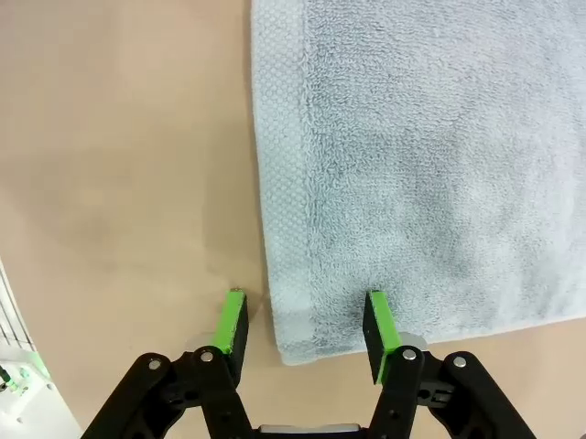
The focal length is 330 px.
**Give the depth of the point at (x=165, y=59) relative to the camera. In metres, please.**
0.113 m

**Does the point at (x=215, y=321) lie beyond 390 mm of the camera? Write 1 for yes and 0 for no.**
0

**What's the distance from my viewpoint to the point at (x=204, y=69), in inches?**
4.5 in

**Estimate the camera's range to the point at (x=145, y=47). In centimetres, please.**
11.0 cm

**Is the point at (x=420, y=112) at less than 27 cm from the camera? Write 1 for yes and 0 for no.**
1

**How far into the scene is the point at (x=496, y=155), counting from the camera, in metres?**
0.128 m

